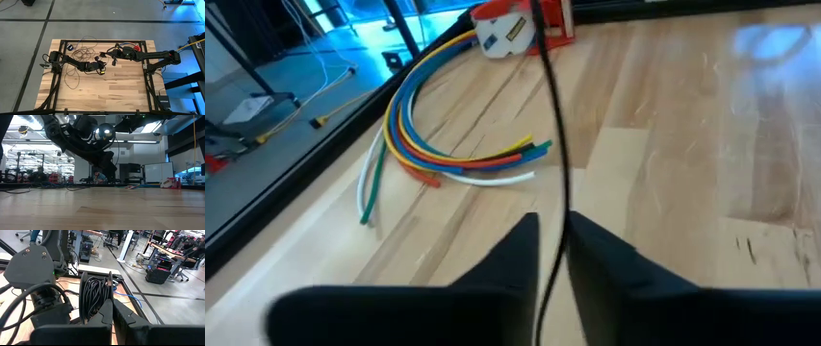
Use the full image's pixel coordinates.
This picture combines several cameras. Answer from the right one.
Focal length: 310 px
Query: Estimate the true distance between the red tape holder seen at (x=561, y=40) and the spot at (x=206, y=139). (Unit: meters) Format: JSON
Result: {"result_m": 3.363}
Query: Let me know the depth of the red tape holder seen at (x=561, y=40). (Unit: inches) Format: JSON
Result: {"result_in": 15.8}
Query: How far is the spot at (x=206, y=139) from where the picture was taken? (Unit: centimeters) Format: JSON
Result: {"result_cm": 253.1}
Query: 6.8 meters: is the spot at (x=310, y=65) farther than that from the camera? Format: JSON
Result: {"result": false}
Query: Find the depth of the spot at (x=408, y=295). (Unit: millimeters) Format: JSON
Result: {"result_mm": 35}
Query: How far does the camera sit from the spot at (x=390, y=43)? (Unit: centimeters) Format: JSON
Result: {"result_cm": 323.7}
